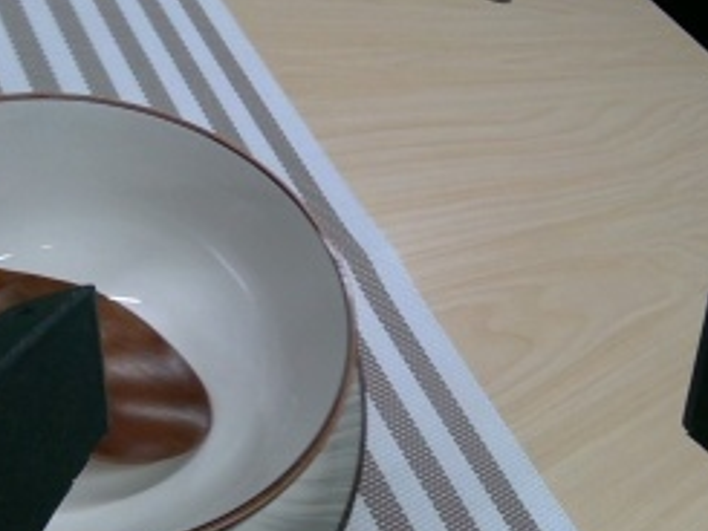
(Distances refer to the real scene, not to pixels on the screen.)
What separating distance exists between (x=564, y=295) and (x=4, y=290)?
0.251 m

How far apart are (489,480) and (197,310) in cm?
12.4

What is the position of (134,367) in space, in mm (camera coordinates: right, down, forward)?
(-58, 27, 164)

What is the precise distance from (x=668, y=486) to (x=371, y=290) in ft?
0.484

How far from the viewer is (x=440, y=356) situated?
0.256m

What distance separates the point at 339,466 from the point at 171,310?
0.066m

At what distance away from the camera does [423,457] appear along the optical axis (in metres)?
0.225

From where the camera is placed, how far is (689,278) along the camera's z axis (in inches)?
14.19

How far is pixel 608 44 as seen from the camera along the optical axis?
52.8 cm

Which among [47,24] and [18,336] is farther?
[47,24]

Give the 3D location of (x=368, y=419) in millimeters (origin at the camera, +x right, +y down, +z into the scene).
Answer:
(5, 56, 226)

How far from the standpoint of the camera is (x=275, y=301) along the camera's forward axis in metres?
0.178

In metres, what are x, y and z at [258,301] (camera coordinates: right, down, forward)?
(-0.028, 0.010, 0.181)

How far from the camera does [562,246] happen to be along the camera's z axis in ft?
1.094

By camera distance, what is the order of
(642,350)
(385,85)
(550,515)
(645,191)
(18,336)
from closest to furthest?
(18,336)
(550,515)
(642,350)
(385,85)
(645,191)

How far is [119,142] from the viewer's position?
167 millimetres

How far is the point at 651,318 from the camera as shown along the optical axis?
1.066ft

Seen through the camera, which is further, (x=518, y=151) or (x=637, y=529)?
(x=518, y=151)

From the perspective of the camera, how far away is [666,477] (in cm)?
26.3

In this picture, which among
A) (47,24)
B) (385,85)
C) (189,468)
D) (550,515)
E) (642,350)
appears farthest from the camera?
(385,85)

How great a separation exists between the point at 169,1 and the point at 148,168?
201 millimetres

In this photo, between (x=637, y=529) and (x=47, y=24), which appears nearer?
(x=637, y=529)

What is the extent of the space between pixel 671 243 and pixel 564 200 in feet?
0.244
